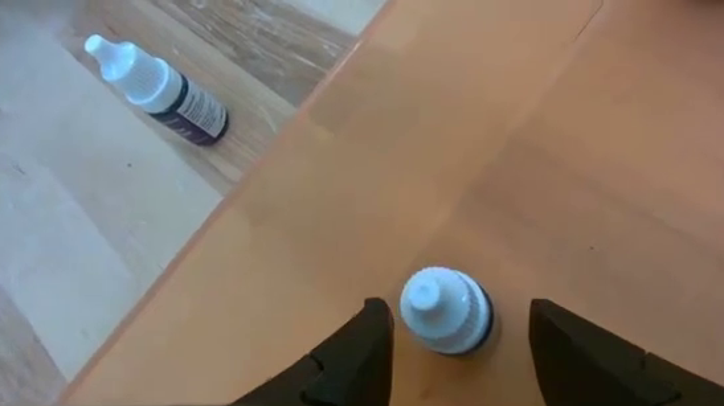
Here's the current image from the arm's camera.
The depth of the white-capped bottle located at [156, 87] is 0.14 m.
